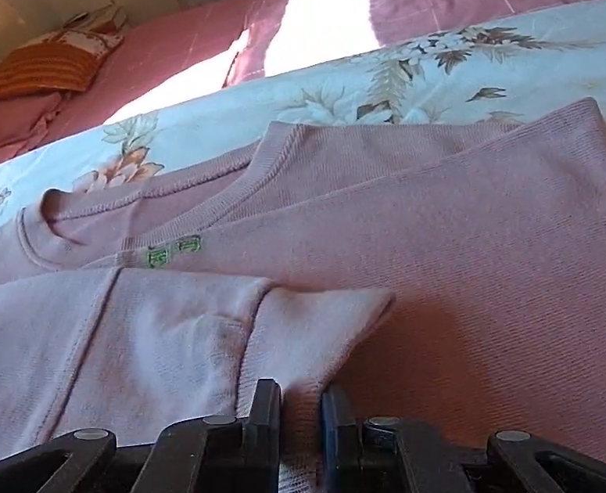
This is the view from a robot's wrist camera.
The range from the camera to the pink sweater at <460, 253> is 23.4cm.
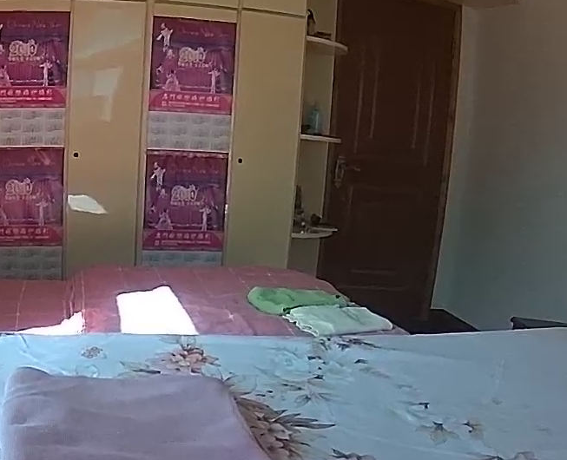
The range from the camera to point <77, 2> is 266.2cm.
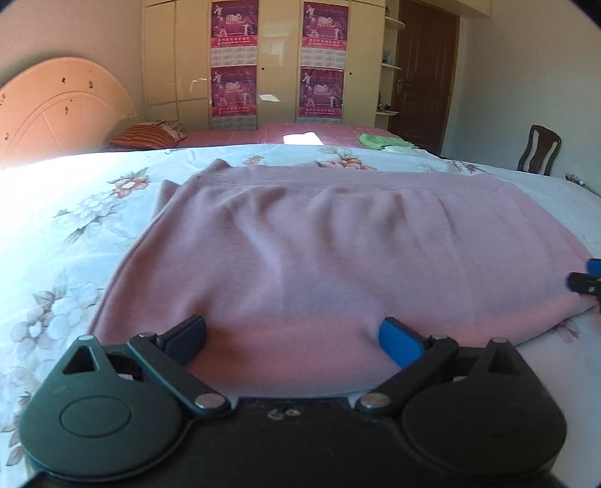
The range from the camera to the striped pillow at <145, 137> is 134.8cm.
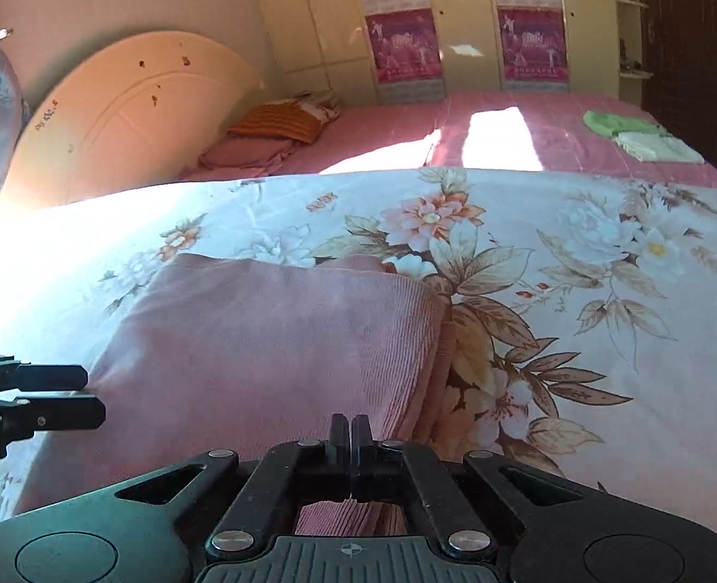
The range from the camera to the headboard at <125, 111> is 114.8cm.
